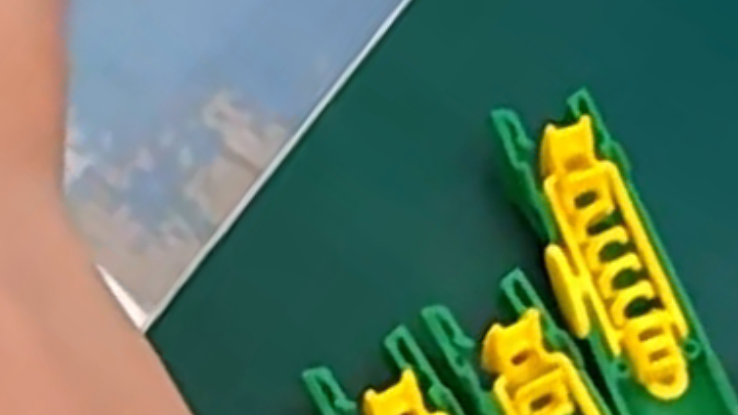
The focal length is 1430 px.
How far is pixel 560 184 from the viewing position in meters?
0.24

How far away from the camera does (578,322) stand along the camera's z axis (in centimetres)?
22.9

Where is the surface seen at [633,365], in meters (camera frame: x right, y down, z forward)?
(0.042, 0.025, 0.224)

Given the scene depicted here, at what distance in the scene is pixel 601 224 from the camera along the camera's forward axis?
0.775 ft

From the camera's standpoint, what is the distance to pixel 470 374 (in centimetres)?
22.1

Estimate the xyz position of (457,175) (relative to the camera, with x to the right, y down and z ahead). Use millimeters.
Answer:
(16, -6, 263)

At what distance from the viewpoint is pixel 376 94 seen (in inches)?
10.65

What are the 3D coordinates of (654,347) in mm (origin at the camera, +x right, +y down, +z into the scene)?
(45, 22, 223)

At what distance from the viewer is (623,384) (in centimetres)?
22.4

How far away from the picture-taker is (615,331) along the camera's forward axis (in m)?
0.23

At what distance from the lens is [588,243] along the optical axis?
0.772 ft

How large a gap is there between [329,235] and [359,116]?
0.102 feet

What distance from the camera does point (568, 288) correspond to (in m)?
0.23
